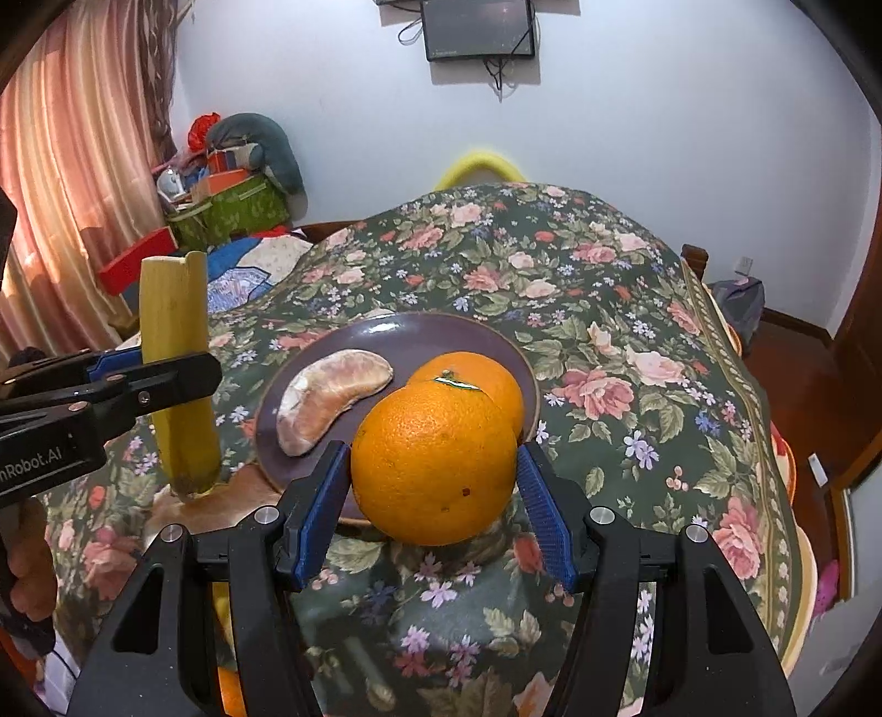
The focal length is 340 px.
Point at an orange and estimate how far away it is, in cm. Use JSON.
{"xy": [433, 451], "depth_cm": 10.0}
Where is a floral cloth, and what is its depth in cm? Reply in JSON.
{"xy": [654, 417], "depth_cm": 19.4}
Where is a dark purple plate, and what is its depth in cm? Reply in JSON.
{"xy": [405, 340], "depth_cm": 28.0}
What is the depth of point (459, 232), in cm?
47.0
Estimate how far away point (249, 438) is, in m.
0.218
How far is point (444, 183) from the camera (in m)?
1.264
